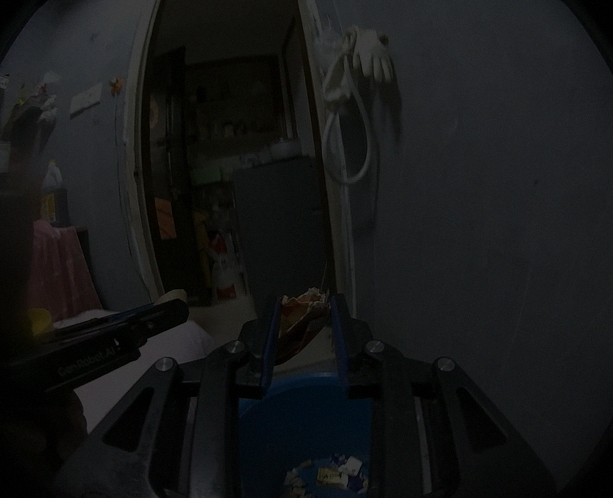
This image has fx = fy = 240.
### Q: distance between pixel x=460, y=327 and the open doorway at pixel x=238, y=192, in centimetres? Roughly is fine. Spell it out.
One hundred two centimetres.

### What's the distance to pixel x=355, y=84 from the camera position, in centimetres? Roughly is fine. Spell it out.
Fifty-nine centimetres.

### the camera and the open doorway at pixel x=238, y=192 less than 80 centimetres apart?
No.

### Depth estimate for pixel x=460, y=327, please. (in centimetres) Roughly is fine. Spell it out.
Forty-six centimetres.

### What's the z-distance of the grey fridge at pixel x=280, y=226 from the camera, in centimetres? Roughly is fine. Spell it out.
One hundred fifteen centimetres.

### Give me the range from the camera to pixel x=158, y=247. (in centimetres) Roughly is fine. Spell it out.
Seventy-seven centimetres.

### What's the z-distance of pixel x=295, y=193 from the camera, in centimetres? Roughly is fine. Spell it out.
One hundred fifteen centimetres.

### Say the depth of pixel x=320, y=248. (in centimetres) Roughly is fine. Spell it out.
One hundred twenty-three centimetres.

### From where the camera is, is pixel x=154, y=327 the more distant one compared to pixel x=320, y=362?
No.

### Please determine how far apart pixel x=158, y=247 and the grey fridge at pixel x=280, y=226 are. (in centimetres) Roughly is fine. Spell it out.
Fifty-nine centimetres.

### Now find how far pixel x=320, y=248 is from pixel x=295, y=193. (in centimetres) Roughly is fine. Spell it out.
Thirty-one centimetres.

